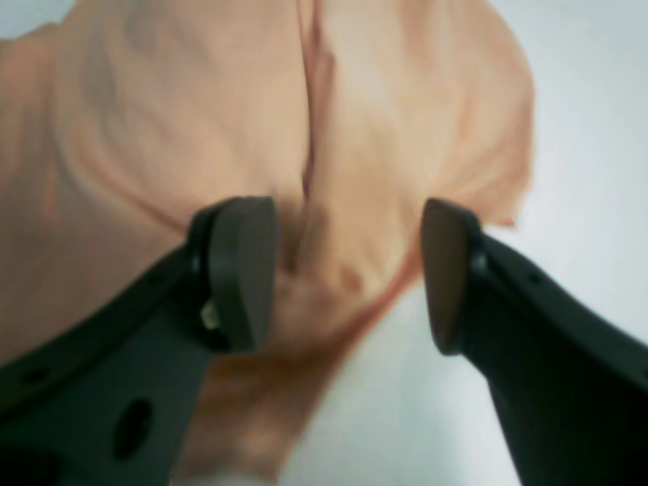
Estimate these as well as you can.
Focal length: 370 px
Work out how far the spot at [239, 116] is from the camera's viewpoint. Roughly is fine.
around 20 cm
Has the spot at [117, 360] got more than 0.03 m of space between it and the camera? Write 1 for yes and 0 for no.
1
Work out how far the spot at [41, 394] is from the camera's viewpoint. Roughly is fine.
around 5 cm
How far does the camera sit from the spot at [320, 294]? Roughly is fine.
around 18 cm
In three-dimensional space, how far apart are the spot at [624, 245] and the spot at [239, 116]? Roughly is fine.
around 23 cm
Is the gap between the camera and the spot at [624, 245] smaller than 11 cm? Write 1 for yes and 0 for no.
0
